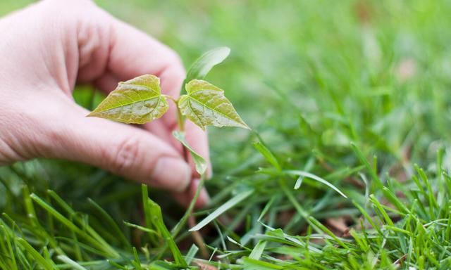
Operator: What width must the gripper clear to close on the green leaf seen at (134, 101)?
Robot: about 2.0 cm
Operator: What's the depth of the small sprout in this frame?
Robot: about 31.6 cm
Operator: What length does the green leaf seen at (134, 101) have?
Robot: about 3.6 cm
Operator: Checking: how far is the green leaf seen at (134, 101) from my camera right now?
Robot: about 31.2 cm
